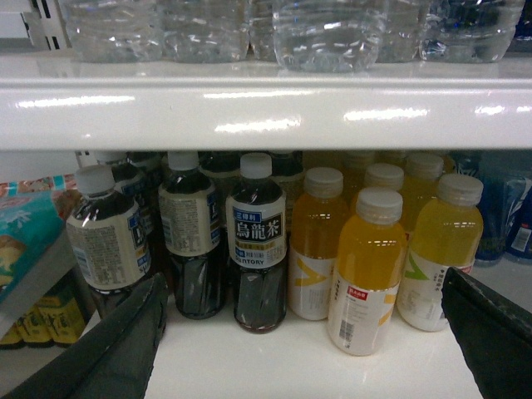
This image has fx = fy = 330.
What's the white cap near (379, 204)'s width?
4.0 centimeters
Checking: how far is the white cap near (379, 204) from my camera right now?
29.4 centimeters
